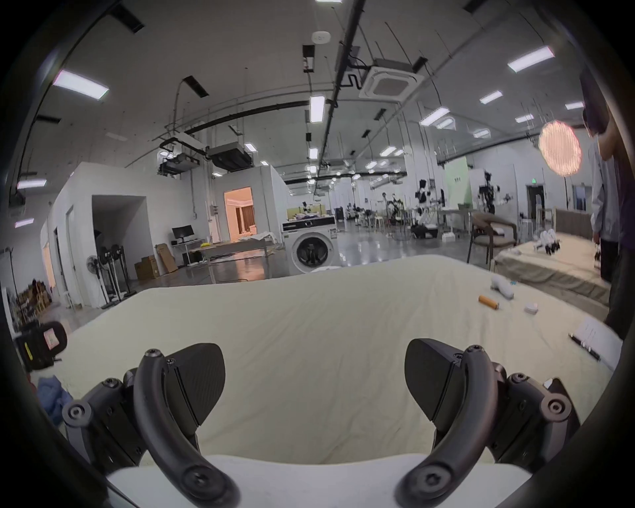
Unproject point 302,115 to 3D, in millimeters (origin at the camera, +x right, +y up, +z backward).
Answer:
(-641, 5684, -6318)

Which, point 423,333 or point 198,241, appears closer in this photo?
point 423,333

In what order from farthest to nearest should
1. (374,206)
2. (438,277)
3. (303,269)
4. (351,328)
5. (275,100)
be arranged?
(374,206) > (275,100) > (303,269) > (438,277) > (351,328)

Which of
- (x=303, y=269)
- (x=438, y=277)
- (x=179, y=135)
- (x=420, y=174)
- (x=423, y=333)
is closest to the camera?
(x=423, y=333)

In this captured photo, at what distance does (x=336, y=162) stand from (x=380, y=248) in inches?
217.85

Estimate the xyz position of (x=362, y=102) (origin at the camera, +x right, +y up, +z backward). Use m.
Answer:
(1.735, 5.863, -5.535)

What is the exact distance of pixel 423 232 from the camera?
4236 millimetres

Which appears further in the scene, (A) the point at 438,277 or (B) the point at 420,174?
(B) the point at 420,174

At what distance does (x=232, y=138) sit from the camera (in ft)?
22.28

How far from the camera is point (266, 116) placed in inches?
232.83

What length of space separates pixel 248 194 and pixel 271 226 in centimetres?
166.7

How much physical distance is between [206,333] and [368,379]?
0.47 m

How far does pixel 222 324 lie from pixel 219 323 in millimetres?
21

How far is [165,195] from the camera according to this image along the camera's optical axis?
448.3 cm

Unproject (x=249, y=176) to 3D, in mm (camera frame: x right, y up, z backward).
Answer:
(-2559, 2918, -6338)

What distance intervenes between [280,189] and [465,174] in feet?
21.91

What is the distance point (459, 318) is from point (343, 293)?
0.40m

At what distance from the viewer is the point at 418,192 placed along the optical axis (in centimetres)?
431.9

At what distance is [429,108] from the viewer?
545.8 centimetres

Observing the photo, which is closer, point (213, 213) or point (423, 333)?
point (423, 333)

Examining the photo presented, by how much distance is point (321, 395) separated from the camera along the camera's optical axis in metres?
0.26

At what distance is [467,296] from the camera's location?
0.47 metres

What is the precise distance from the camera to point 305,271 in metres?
2.12
